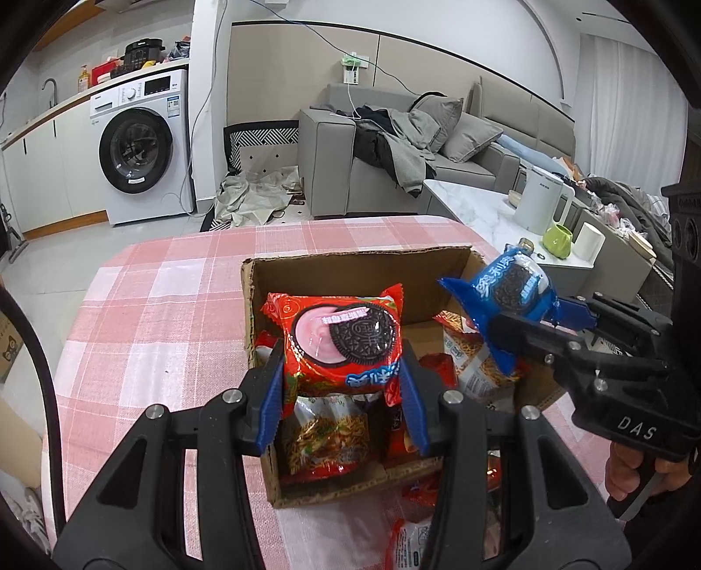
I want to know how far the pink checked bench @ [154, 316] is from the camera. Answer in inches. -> 12.1 inches
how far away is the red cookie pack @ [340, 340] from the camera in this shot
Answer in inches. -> 4.3 inches
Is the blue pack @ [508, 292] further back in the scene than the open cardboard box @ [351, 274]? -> no
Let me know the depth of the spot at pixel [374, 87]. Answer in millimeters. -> 1830 millimeters
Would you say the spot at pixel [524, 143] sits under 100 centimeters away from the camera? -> no
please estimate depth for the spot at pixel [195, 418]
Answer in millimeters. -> 67 millimeters
